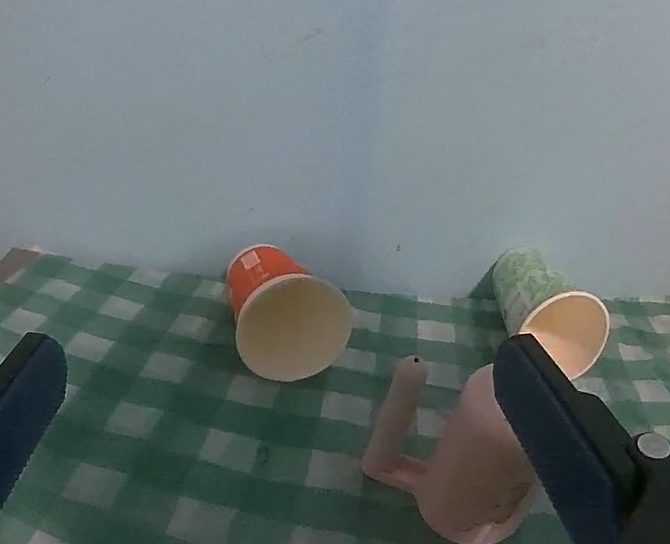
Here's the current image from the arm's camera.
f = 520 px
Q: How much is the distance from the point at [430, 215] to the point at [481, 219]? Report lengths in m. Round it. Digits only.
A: 0.05
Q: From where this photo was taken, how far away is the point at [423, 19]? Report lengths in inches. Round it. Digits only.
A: 15
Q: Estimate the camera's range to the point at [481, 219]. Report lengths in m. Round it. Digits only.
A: 0.48
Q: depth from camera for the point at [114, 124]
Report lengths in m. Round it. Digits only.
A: 0.43
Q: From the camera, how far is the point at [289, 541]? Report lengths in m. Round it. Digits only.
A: 0.27
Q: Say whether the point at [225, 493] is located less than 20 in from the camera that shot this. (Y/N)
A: Y.
